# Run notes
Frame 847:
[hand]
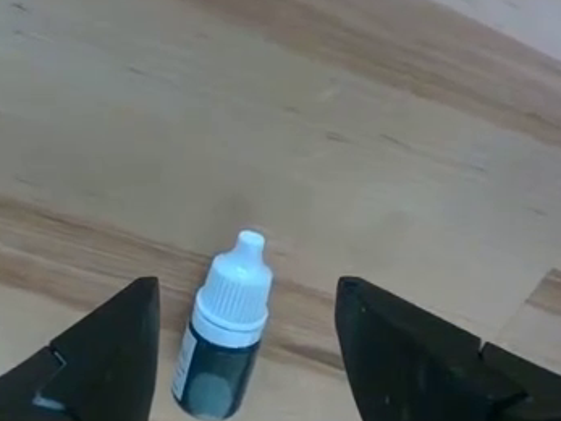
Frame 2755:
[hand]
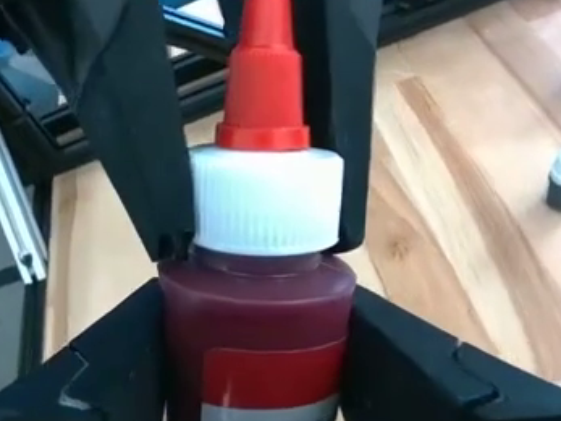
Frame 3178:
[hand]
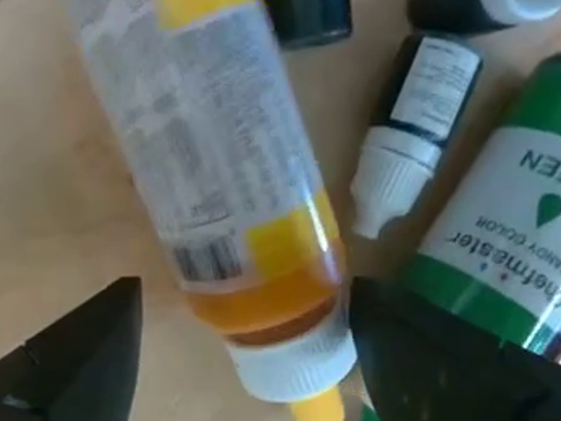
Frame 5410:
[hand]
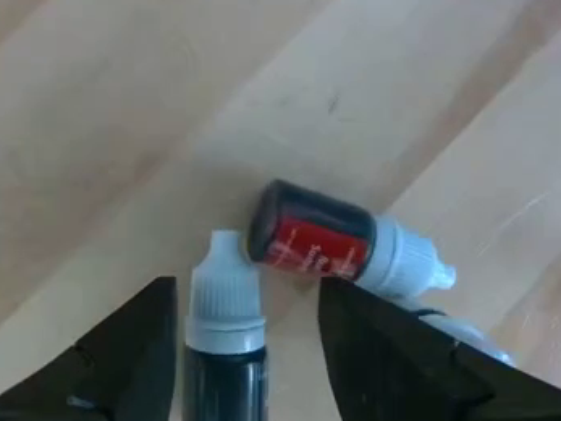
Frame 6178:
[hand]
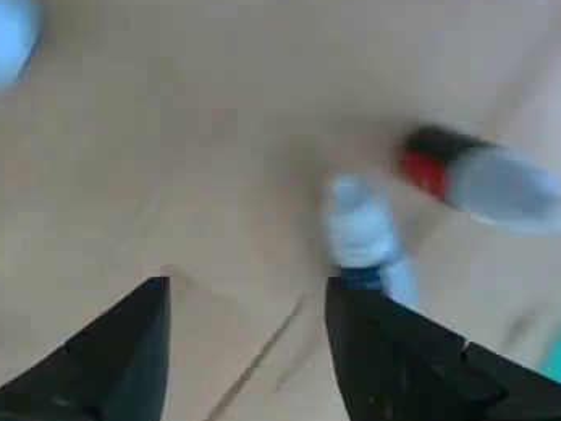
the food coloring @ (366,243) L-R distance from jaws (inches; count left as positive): -1.4
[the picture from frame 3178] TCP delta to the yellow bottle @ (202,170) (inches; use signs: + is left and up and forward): [+0.5, +1.2, -0.3]
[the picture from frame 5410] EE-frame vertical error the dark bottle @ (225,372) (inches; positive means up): -0.5
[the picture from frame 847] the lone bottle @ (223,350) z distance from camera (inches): 4.9
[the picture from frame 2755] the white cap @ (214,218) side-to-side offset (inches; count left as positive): +0.4
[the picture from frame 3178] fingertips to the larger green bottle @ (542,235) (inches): 2.4
